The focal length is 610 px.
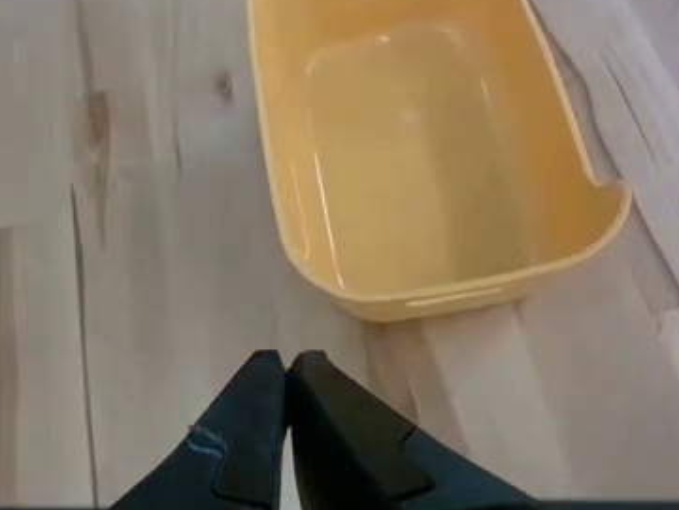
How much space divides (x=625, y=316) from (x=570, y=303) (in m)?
0.018

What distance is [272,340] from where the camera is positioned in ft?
0.810

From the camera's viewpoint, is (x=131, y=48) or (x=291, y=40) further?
(x=131, y=48)

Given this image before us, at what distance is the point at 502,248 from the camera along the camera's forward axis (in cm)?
24.7

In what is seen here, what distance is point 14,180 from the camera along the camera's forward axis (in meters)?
0.289

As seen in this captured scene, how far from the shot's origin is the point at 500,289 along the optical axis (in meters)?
0.202

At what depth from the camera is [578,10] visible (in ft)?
0.958

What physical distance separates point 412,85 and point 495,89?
0.034 m

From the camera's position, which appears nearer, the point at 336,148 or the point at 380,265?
the point at 380,265

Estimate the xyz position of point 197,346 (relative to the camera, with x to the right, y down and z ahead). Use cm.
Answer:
(-5.9, 3.8, 24.8)

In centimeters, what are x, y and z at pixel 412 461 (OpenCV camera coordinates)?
(0.8, 2.3, 6.9)

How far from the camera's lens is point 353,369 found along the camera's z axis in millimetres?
240

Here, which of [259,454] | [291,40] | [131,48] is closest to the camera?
[259,454]

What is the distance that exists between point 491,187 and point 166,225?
0.138m

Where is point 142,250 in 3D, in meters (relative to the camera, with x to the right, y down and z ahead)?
(-0.089, -0.002, 0.268)

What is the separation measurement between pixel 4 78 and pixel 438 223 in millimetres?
245

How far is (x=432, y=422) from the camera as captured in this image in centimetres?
23.1

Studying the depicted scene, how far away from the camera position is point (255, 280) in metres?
0.257

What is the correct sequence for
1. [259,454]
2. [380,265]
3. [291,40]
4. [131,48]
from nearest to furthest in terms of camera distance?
[259,454] < [380,265] < [291,40] < [131,48]

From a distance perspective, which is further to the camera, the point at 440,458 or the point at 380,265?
the point at 380,265

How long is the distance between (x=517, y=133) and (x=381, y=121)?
55mm

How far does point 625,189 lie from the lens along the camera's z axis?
19.2 centimetres

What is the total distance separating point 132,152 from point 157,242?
52 millimetres
